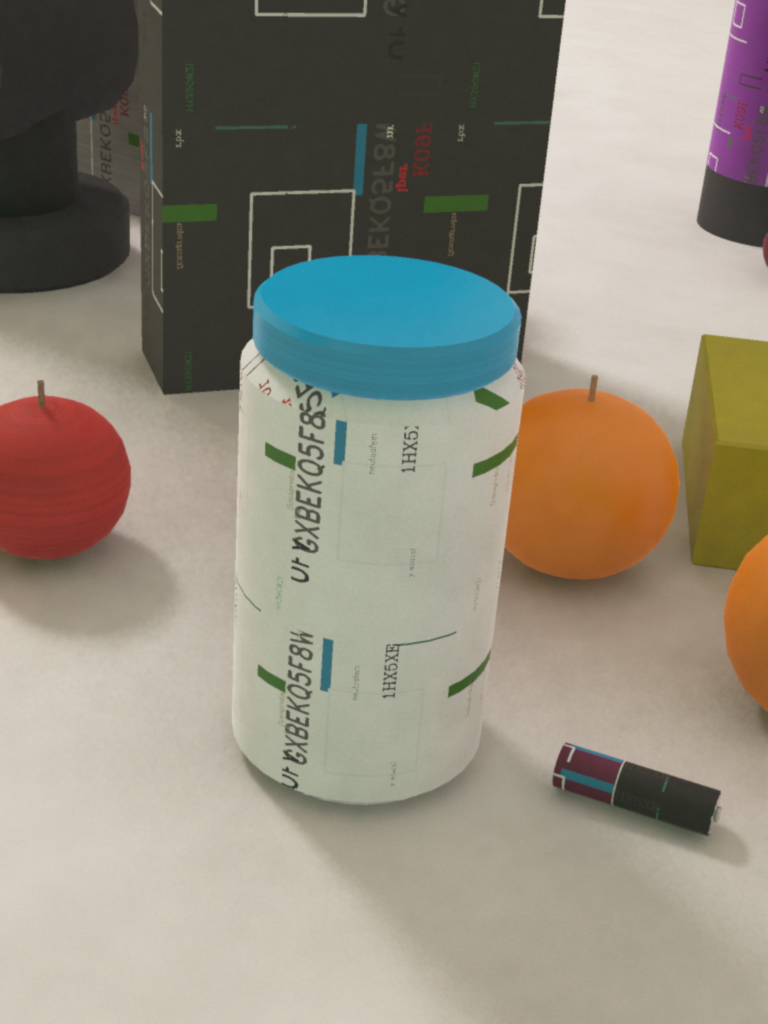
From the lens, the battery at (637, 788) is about forty-five centimetres away.
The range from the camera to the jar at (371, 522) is forty centimetres.
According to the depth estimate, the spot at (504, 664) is fifty-two centimetres from the camera.
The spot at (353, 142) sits sixty-seven centimetres from the camera.
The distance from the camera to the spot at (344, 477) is thirty-nine centimetres.
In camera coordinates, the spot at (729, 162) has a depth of ninety-five centimetres.
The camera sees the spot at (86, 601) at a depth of fifty-four centimetres.
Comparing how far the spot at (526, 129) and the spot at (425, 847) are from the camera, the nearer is the spot at (425, 847).
